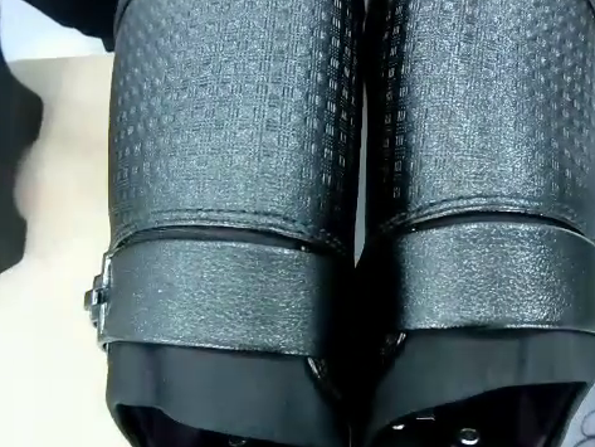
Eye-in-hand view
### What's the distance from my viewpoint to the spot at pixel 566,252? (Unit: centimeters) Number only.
8.6

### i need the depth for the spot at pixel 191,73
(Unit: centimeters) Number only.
10.0

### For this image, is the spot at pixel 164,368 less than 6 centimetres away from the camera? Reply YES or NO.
NO

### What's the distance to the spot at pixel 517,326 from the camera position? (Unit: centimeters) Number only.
8.3

